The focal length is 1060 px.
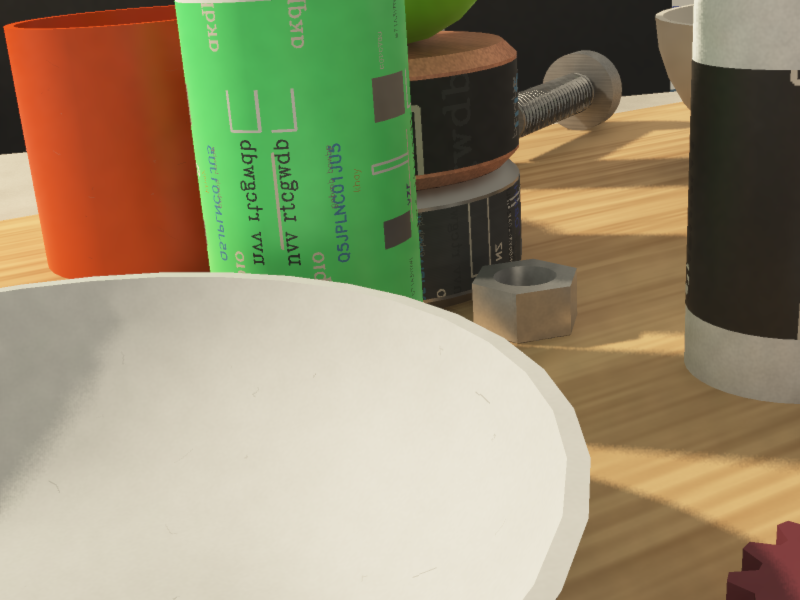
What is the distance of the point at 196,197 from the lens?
1.106 feet

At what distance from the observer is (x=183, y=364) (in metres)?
0.215

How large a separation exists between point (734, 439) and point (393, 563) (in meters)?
0.088

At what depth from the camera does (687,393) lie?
0.238 metres

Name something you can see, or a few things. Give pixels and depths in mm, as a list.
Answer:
- bolt (571, 94): 497 mm
- mug (110, 142): 325 mm

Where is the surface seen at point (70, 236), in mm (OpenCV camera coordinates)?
(-107, -21, 342)

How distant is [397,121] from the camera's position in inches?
8.98

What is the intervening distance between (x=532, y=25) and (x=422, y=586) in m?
0.674

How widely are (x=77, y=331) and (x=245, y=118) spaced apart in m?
0.056

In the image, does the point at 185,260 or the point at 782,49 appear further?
the point at 185,260

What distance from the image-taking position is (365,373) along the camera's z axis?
0.647ft

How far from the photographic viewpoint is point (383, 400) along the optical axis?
19.2 cm

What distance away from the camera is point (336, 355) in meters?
0.203

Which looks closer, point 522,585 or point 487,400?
point 522,585

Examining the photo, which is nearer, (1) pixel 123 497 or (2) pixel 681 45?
(1) pixel 123 497

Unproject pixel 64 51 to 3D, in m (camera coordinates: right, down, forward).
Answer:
(-0.101, -0.075, 0.318)

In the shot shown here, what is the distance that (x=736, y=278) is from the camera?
227 mm
